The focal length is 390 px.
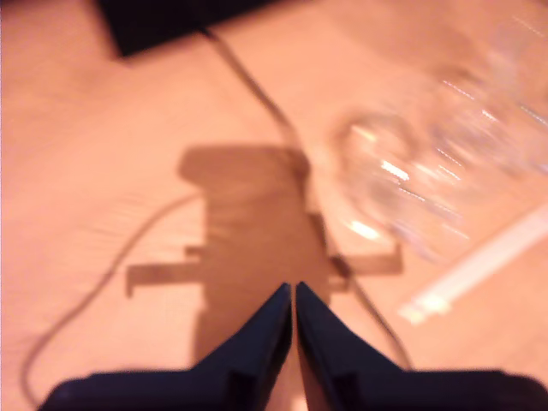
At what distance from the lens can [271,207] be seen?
291 mm

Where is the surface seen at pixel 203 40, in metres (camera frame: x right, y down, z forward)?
(-0.067, -0.145, 0.324)

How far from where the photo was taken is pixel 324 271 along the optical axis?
28.0 cm

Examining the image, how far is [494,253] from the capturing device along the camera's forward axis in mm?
290

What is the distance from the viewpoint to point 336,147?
30.6 centimetres

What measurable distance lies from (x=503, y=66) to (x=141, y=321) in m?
0.355

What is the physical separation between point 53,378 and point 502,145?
0.369 metres

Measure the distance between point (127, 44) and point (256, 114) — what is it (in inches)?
4.72

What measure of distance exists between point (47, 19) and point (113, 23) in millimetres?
57

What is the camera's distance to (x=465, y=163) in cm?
30.8

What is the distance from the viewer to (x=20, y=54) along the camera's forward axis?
0.313 metres

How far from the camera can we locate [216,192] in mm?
292

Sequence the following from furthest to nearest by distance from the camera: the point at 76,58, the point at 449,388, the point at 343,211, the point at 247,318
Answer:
the point at 76,58 > the point at 343,211 > the point at 247,318 > the point at 449,388

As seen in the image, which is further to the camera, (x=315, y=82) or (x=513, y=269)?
(x=315, y=82)

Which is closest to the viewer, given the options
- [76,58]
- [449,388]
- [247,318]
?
[449,388]

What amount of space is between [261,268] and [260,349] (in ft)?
0.630

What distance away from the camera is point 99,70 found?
313mm

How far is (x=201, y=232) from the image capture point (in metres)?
0.283

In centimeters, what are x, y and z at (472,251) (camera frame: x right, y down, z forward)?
(14.0, 2.8, 29.0)

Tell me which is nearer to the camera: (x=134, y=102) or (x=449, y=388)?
(x=449, y=388)

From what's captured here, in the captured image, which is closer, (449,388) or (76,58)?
(449,388)

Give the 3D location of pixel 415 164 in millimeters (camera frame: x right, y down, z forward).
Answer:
(104, -39, 306)

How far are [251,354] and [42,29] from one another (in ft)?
1.163
